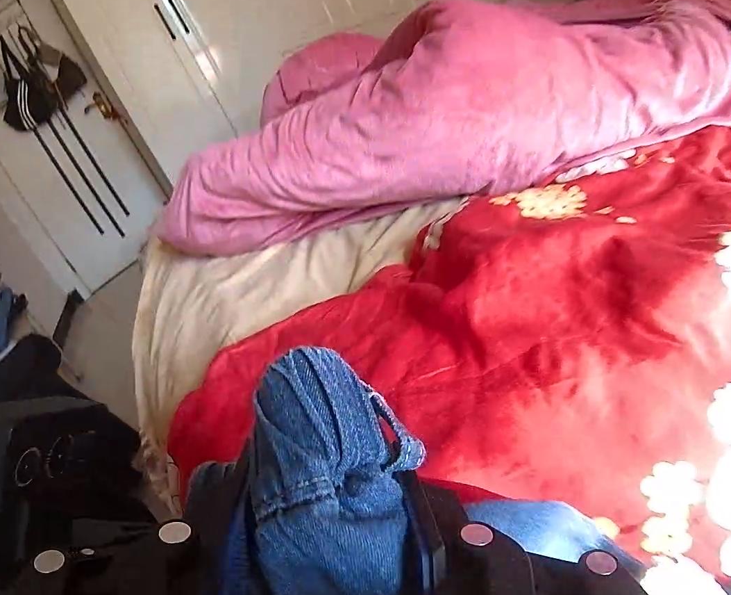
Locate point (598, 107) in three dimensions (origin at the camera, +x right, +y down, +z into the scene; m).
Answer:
(0.258, -0.214, 0.384)

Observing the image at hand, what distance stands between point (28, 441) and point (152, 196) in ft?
8.905

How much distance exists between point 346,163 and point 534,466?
0.335m

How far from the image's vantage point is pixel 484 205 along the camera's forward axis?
0.353 metres

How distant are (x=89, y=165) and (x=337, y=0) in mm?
1730

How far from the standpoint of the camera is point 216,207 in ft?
1.605

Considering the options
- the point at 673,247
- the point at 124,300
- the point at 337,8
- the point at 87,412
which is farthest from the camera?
the point at 124,300

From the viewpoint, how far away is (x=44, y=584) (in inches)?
1.79

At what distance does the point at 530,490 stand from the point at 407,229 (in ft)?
1.037

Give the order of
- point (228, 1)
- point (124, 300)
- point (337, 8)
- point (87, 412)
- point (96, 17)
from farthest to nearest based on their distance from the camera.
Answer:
1. point (124, 300)
2. point (337, 8)
3. point (228, 1)
4. point (96, 17)
5. point (87, 412)

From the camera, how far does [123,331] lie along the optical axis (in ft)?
6.165

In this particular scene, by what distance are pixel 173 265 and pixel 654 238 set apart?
628 millimetres

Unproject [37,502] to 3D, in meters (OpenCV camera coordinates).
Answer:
(-0.139, 0.083, 0.125)

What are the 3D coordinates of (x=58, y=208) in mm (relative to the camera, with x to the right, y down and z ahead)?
(-1885, -620, 2123)

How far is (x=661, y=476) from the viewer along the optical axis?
156mm

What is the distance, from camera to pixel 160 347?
46.6 centimetres

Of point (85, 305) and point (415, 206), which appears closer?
point (415, 206)

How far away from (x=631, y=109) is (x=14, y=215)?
9.606ft

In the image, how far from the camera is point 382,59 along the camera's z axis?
48.7 centimetres

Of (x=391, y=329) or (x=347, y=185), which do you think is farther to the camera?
(x=347, y=185)

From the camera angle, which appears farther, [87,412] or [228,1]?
[228,1]

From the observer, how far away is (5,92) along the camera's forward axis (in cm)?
161.1

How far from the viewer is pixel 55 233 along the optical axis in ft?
7.105
